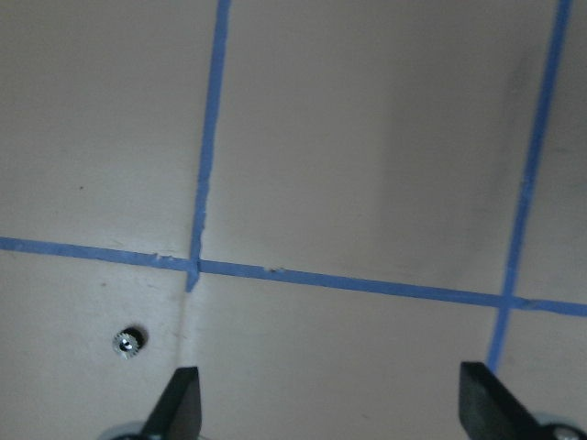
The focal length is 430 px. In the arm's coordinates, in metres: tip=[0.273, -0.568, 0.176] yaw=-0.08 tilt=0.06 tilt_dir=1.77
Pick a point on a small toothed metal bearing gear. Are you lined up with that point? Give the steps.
Small toothed metal bearing gear: pixel (129, 341)
Spot straight below the gripper: (315, 281)
Error right in the picture ≈ -0.151 m
Error up in the picture ≈ -0.046 m
Picture right, in the arm's axes = (cos(yaw), sin(yaw)) = (cos(-0.08), sin(-0.08)) = (0.997, -0.080)
Picture up, in the arm's axes = (-sin(yaw), cos(yaw)) = (0.080, 0.997)
Move = error right × picture right + error up × picture up = -0.151 × (0.997, -0.080) + (-0.046) × (0.080, 0.997) = (-0.154, -0.034) m
Goal = tip + move = (0.273, -0.568) + (-0.154, -0.034) = (0.119, -0.602) m
Distance to move = √((-0.154)² + (-0.034)²) = 0.158 m
Lined up (within 0.02 m)? 0.158 ≥ 0.02, so no
